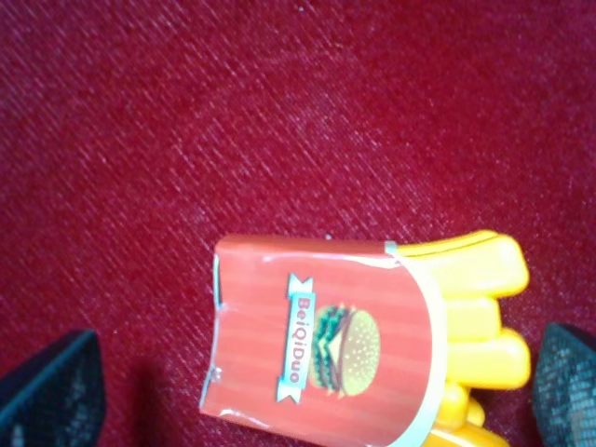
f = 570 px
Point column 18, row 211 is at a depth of 14.8 cm.
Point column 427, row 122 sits 14.0 cm from the camera.
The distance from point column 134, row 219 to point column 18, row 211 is 3.0 cm.
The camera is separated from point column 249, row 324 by 11.6 cm.
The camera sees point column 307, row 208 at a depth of 14.2 cm.
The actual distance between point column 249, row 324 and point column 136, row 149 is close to 5.8 cm.
